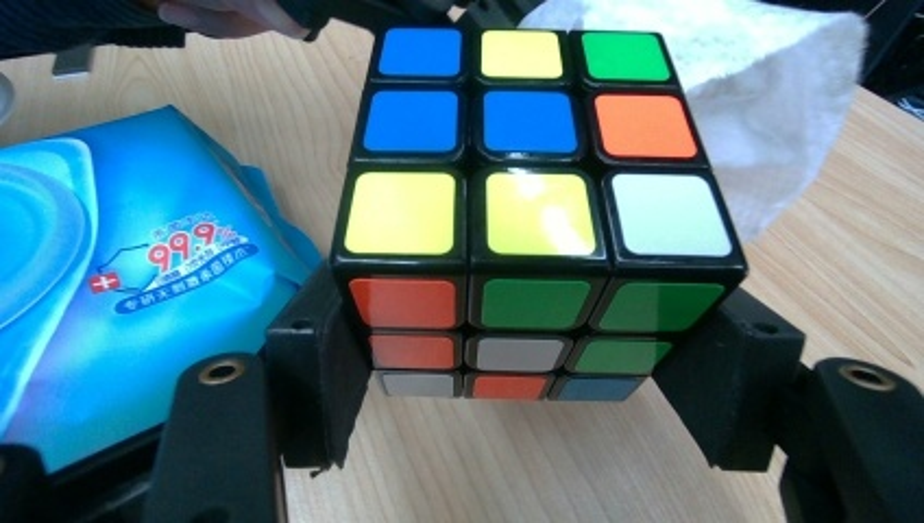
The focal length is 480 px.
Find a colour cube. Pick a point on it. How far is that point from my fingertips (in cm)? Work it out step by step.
Where the fingertips would meet: at (498, 288), depth ≈ 11.2 cm
Colour cube: at (537, 256), depth ≈ 5.5 cm
Ahead = object depth - fingertip depth = 5.5 - 11.2 = -5.7 cm
Right of the fingertips ≈ 0.0 cm
Down from the fingertips ≈ -0.7 cm
Straight-line distance = sqrt(ahead^2 + right^2 + down^2) = sqrt((-5.7)^2 + 0.0^2 + (-0.7)^2) = 5.7 cm
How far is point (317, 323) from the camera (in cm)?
6.0
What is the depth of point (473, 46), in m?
0.08
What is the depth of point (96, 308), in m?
0.13
